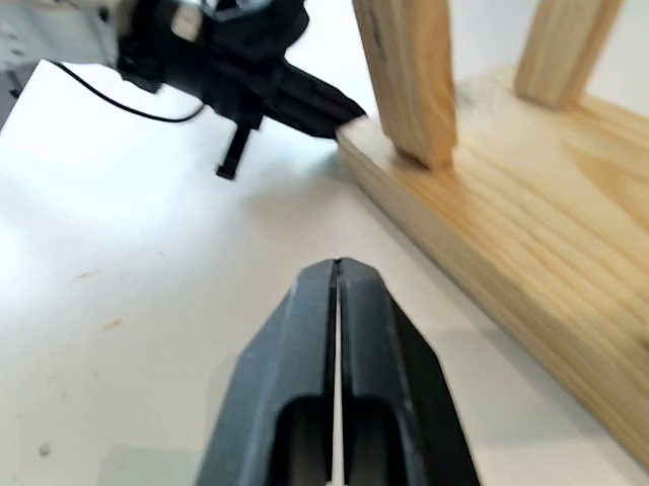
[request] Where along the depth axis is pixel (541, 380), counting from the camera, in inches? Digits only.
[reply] 4.4
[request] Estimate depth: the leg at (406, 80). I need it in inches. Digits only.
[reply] 5.3
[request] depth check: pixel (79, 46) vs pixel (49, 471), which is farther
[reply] pixel (79, 46)
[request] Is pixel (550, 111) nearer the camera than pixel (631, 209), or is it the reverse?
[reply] pixel (631, 209)
